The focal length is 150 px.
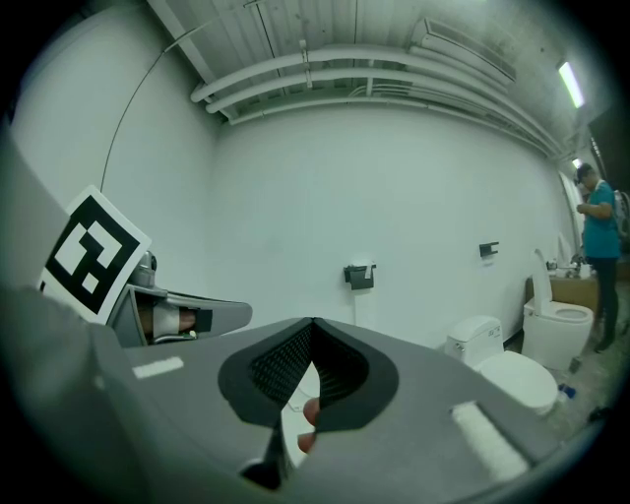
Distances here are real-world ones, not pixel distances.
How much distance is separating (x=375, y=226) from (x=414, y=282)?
45.5 cm

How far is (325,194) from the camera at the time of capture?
1018 mm

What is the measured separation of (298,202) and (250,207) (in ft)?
1.290

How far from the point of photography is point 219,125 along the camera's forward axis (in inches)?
49.27

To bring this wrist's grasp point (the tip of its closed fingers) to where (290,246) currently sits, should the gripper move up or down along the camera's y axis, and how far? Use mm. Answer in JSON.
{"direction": "up", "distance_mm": 67}

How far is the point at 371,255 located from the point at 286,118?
1479mm

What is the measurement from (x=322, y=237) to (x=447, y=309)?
1040 mm

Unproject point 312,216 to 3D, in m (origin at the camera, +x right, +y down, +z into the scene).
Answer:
(-0.017, -0.225, 1.012)

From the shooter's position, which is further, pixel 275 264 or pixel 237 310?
pixel 275 264

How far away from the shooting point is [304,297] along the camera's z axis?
956 mm

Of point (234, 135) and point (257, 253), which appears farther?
point (234, 135)

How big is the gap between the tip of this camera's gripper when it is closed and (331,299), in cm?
87.8

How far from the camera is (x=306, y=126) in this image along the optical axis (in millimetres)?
1119

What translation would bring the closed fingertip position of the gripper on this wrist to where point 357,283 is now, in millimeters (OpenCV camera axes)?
(253, 145, 719)

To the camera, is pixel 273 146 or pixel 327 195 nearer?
pixel 327 195

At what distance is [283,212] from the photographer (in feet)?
3.436

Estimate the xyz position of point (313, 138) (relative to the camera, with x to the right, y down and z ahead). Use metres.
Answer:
(-0.012, -0.935, 1.092)

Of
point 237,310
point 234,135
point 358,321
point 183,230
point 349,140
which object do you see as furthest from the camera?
point 234,135

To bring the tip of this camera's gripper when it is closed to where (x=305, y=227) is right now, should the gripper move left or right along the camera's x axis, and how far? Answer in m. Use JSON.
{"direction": "left", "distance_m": 0.057}

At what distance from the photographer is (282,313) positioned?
0.963m

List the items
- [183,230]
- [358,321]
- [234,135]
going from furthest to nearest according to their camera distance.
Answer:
[234,135], [183,230], [358,321]

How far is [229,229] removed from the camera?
1.101m

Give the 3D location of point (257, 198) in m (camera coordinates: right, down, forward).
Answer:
(-0.452, -0.395, 1.094)

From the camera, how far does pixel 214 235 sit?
1.120 m

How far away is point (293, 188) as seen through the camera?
3.468 feet

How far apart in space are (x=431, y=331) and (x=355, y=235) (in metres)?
0.874

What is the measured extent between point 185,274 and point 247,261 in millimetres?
517
